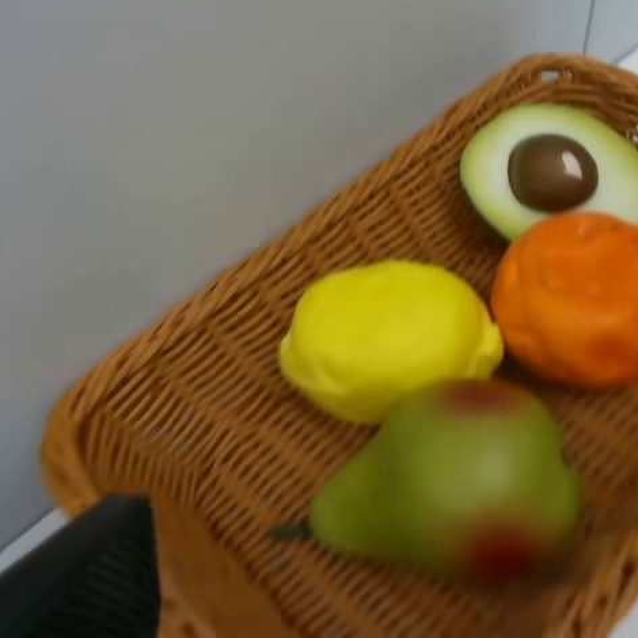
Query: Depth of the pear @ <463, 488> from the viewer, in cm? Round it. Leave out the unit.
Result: 24
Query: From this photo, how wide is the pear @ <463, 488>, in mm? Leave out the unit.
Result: 79
